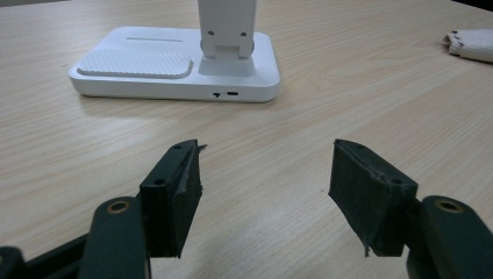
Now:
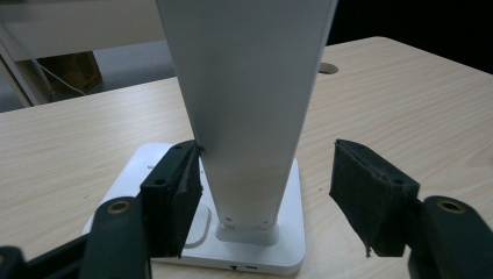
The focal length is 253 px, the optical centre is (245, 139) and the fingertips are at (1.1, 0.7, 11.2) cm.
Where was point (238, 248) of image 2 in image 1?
[220, 78]
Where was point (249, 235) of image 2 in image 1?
[229, 65]
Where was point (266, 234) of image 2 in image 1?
[245, 64]
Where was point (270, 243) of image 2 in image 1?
[248, 75]
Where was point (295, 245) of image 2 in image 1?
[271, 76]
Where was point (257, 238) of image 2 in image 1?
[236, 70]
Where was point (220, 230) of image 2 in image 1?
[202, 64]
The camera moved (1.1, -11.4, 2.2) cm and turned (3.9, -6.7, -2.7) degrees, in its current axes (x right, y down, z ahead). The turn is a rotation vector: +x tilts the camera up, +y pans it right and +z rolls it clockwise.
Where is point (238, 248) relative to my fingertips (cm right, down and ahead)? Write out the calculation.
Match in image 1: (220, 78)
Lens distortion: small
Without the rotation = (220, 78) rotated by (-3.9, 6.7, 2.7) degrees = (252, 96)
Shift in y = 96 − 248 = -152 px
Pixels from centre = 96 − 139 = -43 px
Depth = (focal length × move down − pixels from centre × move ahead) ÷ shift = (253 × (-11.4) − (-43) × 2.2) ÷ (-152) = (-2884.2 − (-94.6)) ÷ (-152) = -2789.6 ÷ (-152) = 18.4 cm
Right of the camera = (x − centre x) × depth ÷ focal length = (238 − 245) × 18.4 ÷ 253 = -0.5 cm
Down from the camera = (y − centre y) × depth ÷ focal length = (248 − 139) × 18.4 ÷ 253 = 7.9 cm
Offset = (right, down, depth) − fingertips = (-0.5, 7.9, 18.4) − (1.1, 0.7, 11.2) = (-1.6, 7.2, 7.2) cm
Would the fingertips close on that exact spot? no
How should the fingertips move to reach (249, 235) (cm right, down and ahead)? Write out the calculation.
Match in image 1: (229, 65)
Lens distortion: small
Without the rotation = (229, 65) rotated by (-3.9, 6.7, 2.7) degrees = (262, 83)
Shift in y = 83 − 235 = -152 px
Pixels from centre = 83 − 139 = -56 px
Depth = (focal length × move down − pixels from centre × move ahead) ÷ shift = (253 × (-11.4) − (-56) × 2.2) ÷ (-152) = (-2884.2 − (-123.2)) ÷ (-152) = -2761 ÷ (-152) = 18.2 cm
Right of the camera = (x − centre x) × depth ÷ focal length = (249 − 245) × 18.2 ÷ 253 = 0.3 cm
Down from the camera = (y − centre y) × depth ÷ focal length = (235 − 139) × 18.2 ÷ 253 = 6.9 cm
Offset = (right, down, depth) − fingertips = (0.3, 6.9, 18.2) − (1.1, 0.7, 11.2) = (-0.8, 6.2, 7.0) cm
Would the fingertips close on that exact spot? no
